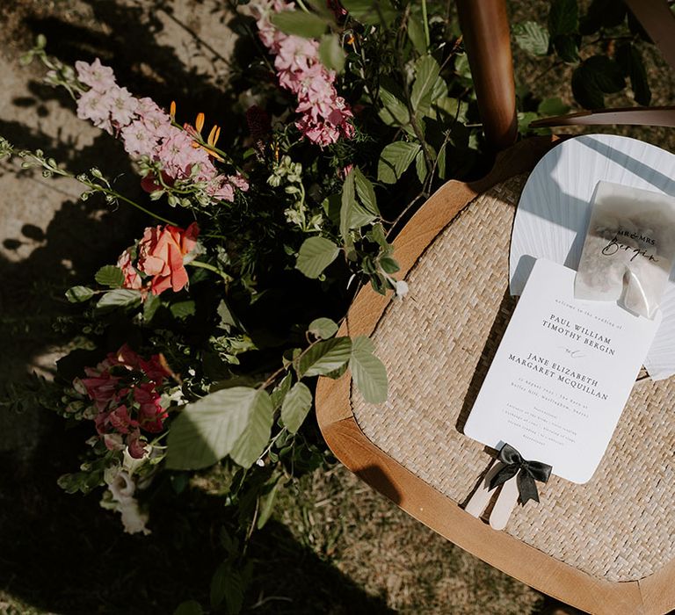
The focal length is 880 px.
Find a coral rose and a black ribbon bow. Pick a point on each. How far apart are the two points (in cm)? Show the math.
Coral rose: at (166, 256), depth: about 102.9 cm
Black ribbon bow: at (522, 473), depth: about 97.1 cm
Gap across the image: about 47.4 cm
Depth gap = 102.9 - 97.1 = 5.8 cm
Total distance = sqrt(gap across the image^2 + depth gap^2) = sqrt(47.4^2 + 5.8^2) = 47.8 cm
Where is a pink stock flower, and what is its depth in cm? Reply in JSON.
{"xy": [149, 133], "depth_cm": 92.9}
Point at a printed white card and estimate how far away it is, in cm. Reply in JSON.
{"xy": [561, 374], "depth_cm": 97.4}
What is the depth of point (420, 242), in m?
1.015
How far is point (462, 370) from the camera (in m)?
1.001
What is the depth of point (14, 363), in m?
1.454
